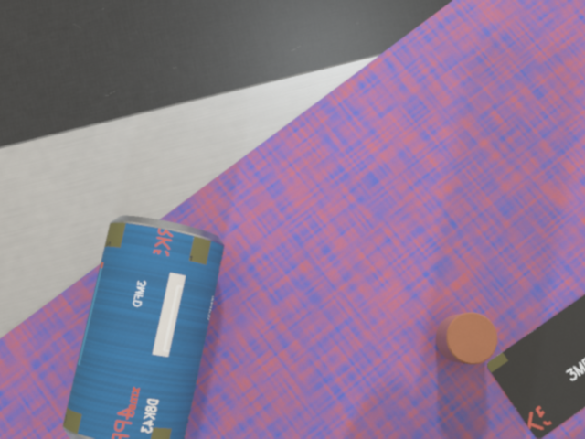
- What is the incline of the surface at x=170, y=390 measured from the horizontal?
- 47 deg
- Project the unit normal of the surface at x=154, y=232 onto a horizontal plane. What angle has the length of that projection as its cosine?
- 90 deg
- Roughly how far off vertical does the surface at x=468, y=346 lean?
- 90 deg
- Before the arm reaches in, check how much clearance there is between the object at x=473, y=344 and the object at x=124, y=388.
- 0.133 m
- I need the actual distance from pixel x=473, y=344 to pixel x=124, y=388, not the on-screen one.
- 0.191 m
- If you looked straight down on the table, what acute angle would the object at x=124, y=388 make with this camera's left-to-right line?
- 79 deg
